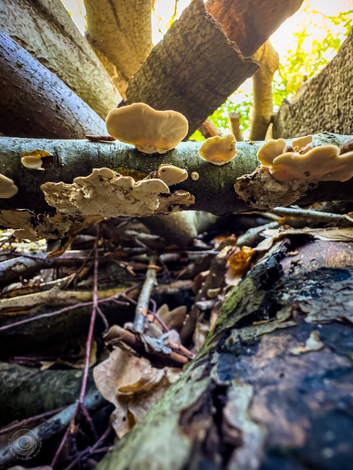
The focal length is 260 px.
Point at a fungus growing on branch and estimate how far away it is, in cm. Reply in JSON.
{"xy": [147, 127], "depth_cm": 15.6}
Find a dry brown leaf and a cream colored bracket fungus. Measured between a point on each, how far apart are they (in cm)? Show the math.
Dry brown leaf: pixel (131, 386), depth ≈ 19.0 cm
Cream colored bracket fungus: pixel (114, 196), depth ≈ 15.2 cm
Gap across the image ≈ 13.5 cm
Depth gap = 19.0 − 15.2 = 3.8 cm
Distance = √(gap across the image² + depth gap²) = √(13.5² + 3.8²) = 14.0 cm
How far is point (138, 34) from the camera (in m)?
0.411
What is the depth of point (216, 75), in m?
0.266
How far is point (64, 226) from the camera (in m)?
0.183
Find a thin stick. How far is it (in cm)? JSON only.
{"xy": [145, 296], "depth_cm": 28.7}
